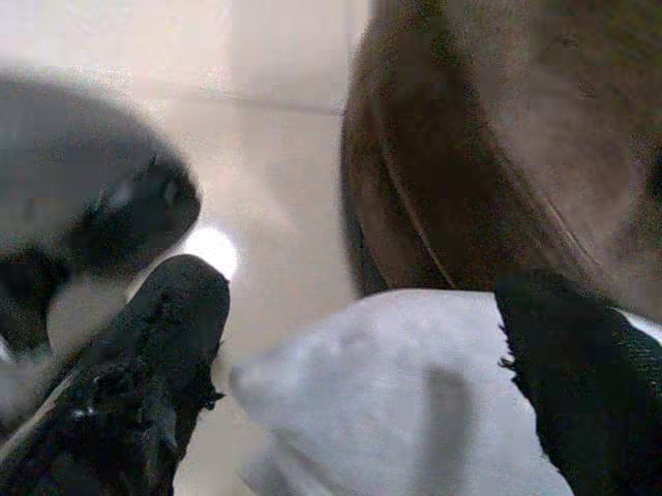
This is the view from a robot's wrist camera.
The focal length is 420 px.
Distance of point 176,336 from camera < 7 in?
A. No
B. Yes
B
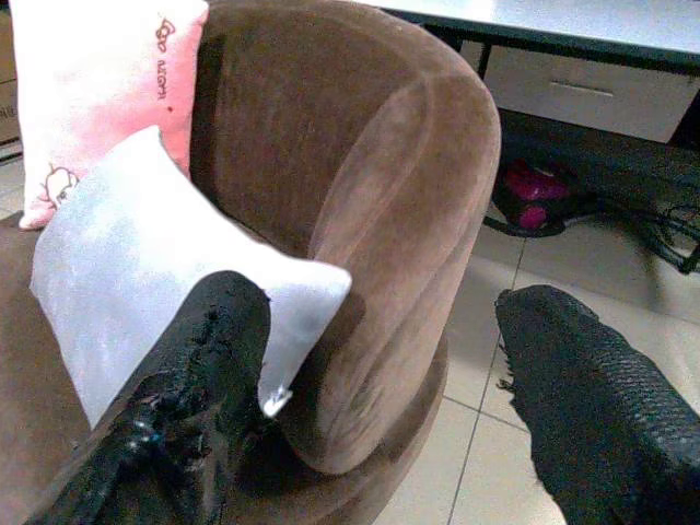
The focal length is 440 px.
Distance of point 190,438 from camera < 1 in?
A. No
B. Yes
A
